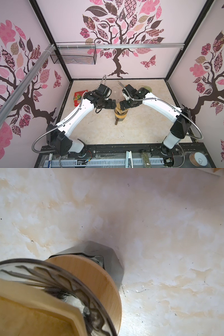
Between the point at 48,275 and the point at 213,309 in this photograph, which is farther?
the point at 213,309

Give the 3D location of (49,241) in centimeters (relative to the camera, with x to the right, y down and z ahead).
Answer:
(-9.7, -1.4, 26.1)

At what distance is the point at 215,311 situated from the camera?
240 millimetres

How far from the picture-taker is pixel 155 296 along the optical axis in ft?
0.815

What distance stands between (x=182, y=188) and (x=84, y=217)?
5.45 inches

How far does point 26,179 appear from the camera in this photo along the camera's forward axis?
256mm

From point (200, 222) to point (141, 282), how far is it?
11.0cm

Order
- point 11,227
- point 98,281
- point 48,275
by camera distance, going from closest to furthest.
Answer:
point 48,275 < point 98,281 < point 11,227

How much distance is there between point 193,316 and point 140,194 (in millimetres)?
181

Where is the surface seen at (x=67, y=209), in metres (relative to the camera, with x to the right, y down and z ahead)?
(-0.066, -0.059, 0.252)

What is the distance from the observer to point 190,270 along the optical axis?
239 millimetres

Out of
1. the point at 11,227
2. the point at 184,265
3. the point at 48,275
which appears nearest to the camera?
the point at 48,275

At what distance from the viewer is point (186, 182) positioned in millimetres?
229

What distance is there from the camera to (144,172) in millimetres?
234

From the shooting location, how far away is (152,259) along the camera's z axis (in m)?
0.244

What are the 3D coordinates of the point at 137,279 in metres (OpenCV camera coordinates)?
(0.037, 0.038, 0.250)

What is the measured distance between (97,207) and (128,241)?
64 mm

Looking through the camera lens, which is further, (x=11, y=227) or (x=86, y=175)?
(x=11, y=227)

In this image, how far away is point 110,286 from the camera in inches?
5.79

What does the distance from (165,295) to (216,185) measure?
0.152 meters

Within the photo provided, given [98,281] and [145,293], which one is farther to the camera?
[145,293]

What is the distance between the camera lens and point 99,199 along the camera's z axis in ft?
0.805

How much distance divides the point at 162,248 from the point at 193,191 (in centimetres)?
8.0
